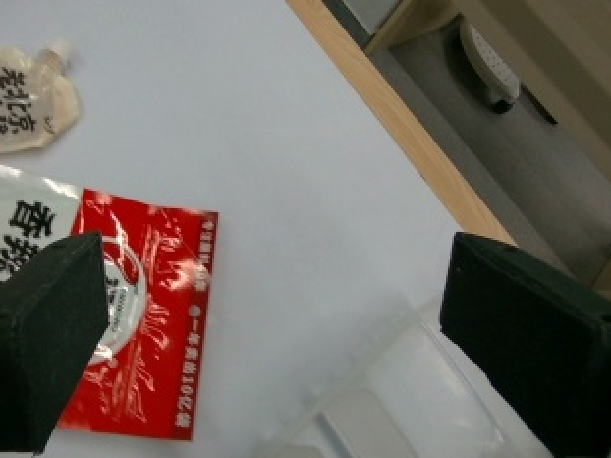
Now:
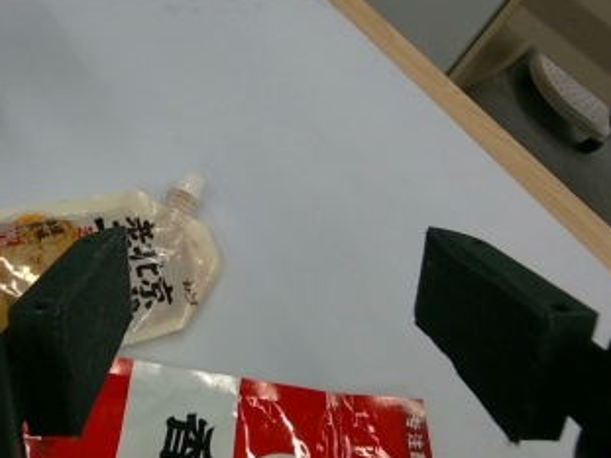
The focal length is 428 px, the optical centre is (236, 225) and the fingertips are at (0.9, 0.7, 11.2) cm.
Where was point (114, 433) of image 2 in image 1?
out of view
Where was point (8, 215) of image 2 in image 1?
out of view
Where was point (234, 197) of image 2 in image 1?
[101, 66]
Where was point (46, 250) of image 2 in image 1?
out of view
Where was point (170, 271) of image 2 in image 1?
[36, 110]
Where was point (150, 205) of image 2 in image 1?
[24, 60]
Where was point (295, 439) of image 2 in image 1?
[119, 229]
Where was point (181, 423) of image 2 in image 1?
[29, 206]
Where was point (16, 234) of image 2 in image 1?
out of view
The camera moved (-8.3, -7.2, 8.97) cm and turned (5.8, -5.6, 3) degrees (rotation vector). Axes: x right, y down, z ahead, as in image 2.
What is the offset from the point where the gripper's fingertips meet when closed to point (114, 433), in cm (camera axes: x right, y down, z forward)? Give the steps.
Same point in image 1: out of view, so can't triangulate
Estimated depth: about 19.0 cm
Right of the camera = (x - centre x) * depth / focal length = (114 - 236) * 19.0 / 428 = -5.4 cm
Down from the camera = (y - centre y) * depth / focal length = (433 - 225) * 19.0 / 428 = 9.2 cm
Offset = (right, down, depth) - fingertips = (-5.4, 9.2, 19.0) - (0.9, 0.7, 11.2) = (-6.3, 8.5, 7.8) cm
Is that point where the fingertips would close? no
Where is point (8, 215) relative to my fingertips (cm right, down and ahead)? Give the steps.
Same point in image 1: out of view, so can't triangulate
Estimated depth: about 23.8 cm
Right of the camera = (x - centre x) * depth / focal length = (8 - 236) * 23.8 / 428 = -12.7 cm
Down from the camera = (y - centre y) * depth / focal length = (215 - 225) * 23.8 / 428 = -0.6 cm
Offset = (right, down, depth) - fingertips = (-12.7, -0.6, 23.8) - (0.9, 0.7, 11.2) = (-13.6, -1.3, 12.6) cm
Is that point where the fingertips would close? no
